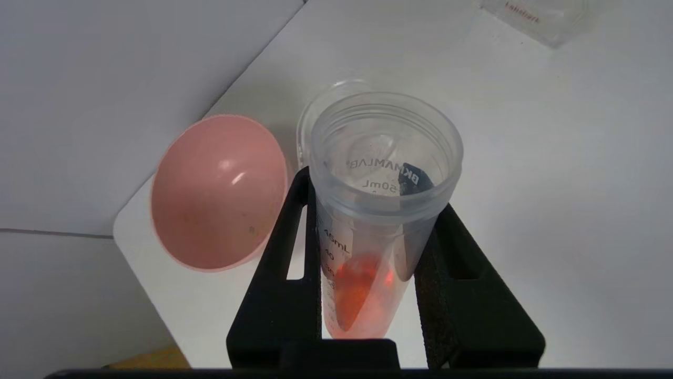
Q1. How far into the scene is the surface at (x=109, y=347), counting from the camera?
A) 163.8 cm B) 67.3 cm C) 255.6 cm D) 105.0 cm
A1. B)

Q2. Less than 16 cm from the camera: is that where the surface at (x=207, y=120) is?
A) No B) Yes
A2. A)

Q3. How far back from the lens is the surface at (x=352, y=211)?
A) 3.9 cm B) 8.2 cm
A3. B)

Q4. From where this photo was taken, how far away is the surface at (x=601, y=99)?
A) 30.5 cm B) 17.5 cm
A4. A)

